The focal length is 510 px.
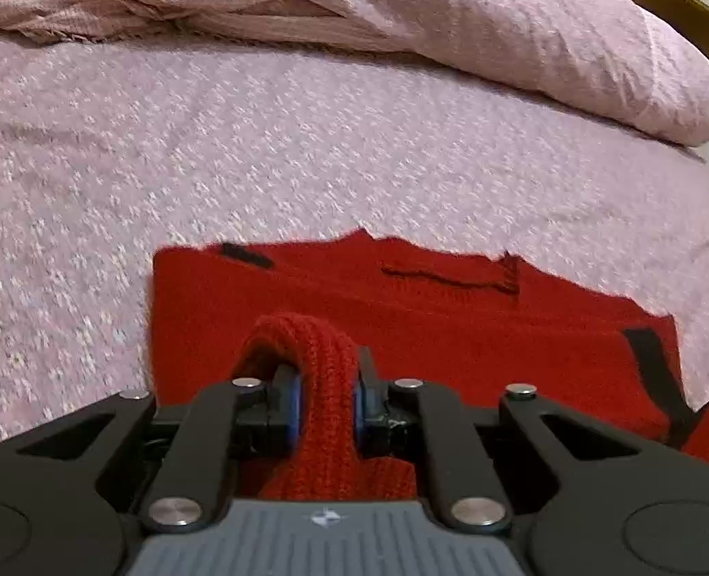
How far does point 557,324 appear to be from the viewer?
1.304 feet

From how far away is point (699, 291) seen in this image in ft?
1.721

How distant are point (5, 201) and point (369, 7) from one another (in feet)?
1.664

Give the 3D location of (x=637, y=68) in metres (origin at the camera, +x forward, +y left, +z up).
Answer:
(0.746, -0.508, 0.372)

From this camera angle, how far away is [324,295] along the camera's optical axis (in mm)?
329

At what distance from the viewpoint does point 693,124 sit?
2.657ft

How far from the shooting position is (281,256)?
364mm

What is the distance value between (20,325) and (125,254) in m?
0.093

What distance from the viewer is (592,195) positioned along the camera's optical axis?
1.951ft

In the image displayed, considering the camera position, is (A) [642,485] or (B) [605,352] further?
(B) [605,352]

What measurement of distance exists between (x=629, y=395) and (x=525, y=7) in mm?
590

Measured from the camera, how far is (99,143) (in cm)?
40.5

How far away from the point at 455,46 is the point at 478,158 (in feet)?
0.705

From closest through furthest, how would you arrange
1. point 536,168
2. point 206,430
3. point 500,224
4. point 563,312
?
point 206,430 → point 563,312 → point 500,224 → point 536,168

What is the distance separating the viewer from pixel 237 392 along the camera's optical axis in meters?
0.100

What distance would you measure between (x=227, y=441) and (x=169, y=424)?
0.062 ft

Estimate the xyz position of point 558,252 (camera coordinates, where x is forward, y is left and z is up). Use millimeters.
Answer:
(492, -207, 33)

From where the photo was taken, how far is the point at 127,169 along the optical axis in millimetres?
395

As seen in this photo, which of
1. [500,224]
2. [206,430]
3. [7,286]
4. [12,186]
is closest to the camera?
[206,430]

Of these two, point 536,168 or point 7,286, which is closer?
point 7,286

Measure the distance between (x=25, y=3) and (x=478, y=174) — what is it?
23.25 inches

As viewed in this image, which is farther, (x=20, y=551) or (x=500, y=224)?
(x=500, y=224)

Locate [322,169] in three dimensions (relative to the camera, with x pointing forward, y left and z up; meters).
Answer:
(0.471, 0.030, 0.111)
